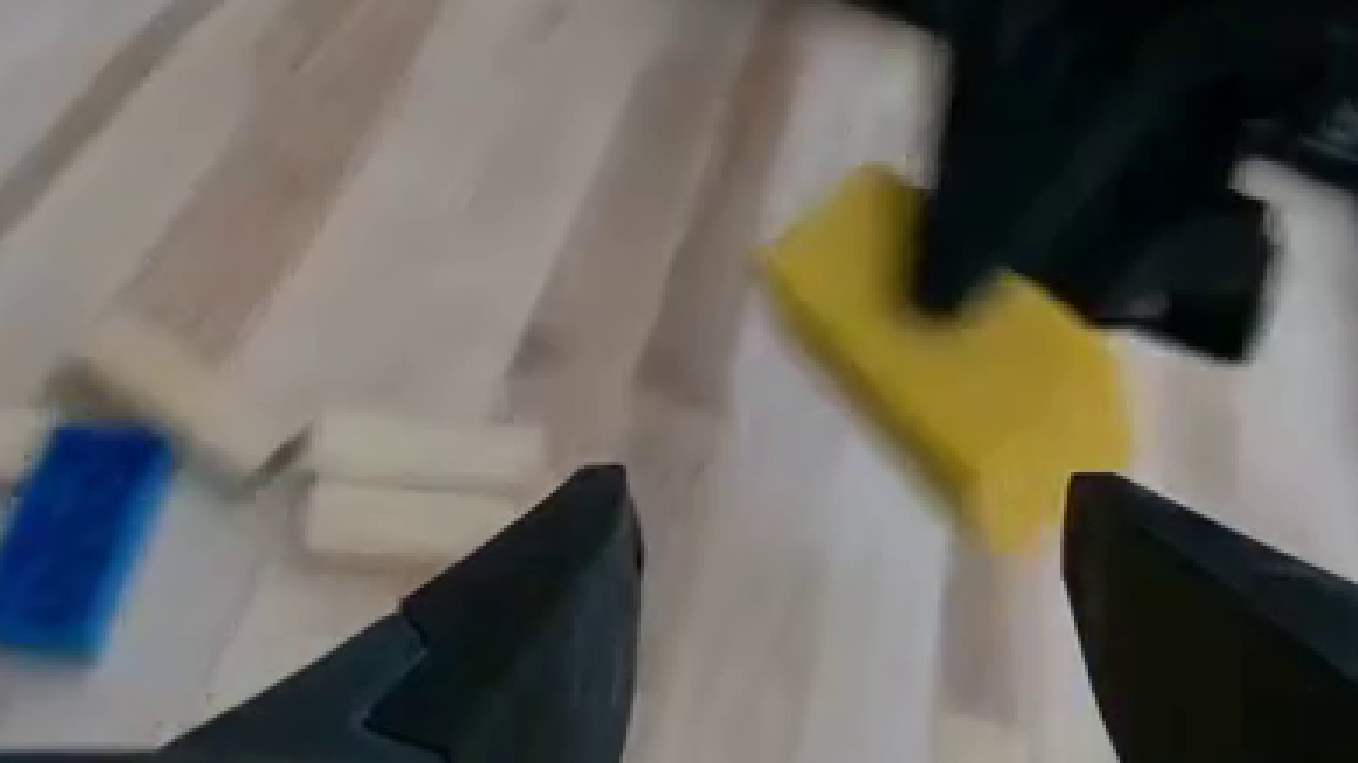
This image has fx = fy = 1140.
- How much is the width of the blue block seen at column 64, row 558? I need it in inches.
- 1.4 inches.
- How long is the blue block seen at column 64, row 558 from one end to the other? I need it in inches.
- 2.6 inches.
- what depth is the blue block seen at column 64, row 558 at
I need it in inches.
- 12.3 inches.
